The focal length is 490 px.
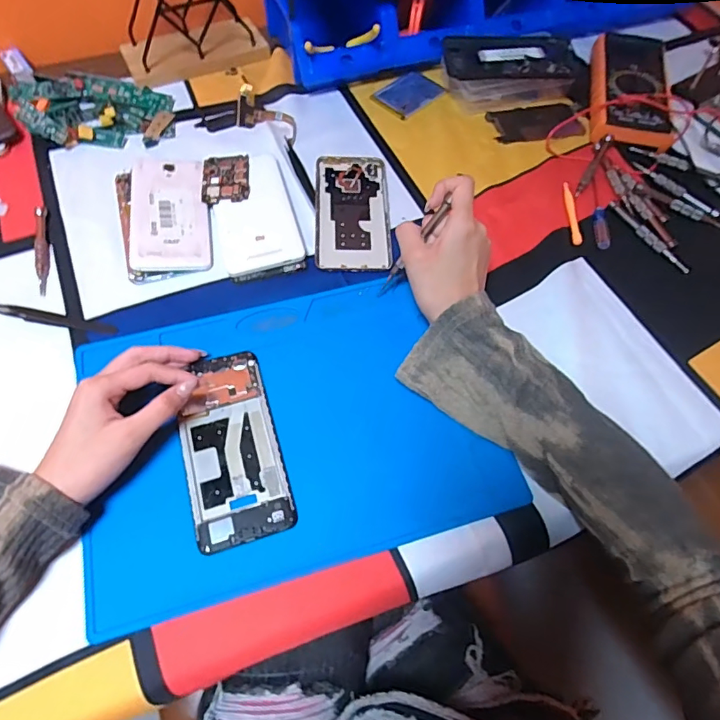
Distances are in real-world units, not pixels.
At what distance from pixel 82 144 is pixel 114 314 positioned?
0.763ft

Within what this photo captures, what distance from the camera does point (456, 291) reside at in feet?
1.282

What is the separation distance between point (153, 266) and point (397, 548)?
1.066ft

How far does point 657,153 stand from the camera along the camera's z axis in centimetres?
55.3

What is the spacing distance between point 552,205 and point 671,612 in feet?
1.255

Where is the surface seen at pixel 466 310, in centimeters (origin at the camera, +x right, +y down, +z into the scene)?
(8.5, -4.0, 38.9)

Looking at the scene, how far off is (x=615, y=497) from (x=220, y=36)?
26.20 inches

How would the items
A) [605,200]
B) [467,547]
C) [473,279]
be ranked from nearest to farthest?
[467,547], [473,279], [605,200]

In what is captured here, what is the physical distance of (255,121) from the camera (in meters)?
0.562

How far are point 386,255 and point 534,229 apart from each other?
0.156 meters

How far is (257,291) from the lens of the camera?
456 millimetres

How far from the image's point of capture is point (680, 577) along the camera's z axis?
30.8 cm

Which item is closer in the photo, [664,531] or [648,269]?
[664,531]

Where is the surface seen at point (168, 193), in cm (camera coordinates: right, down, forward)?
(-19.2, -16.7, 49.1)

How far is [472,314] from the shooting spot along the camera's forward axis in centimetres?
38.9

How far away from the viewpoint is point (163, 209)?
18.90 inches

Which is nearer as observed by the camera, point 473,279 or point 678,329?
point 473,279

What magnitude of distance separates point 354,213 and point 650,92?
387 mm

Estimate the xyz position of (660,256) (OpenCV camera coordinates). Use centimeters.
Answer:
(30.1, -10.4, 49.0)

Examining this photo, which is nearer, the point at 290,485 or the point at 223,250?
the point at 290,485

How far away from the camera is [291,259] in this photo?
46.1 cm

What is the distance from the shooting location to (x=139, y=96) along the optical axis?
0.568 meters

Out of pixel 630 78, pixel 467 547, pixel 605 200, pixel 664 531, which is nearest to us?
pixel 664 531
